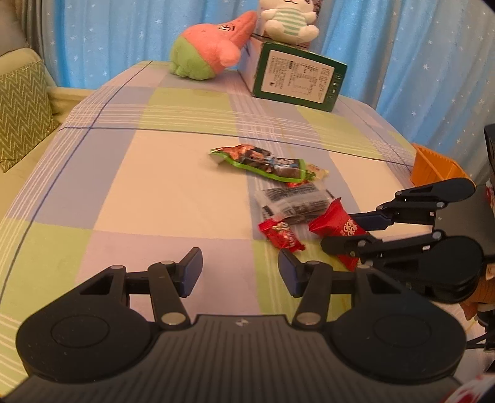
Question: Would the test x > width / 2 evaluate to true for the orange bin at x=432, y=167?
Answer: yes

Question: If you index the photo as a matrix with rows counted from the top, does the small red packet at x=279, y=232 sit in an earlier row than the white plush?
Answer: no

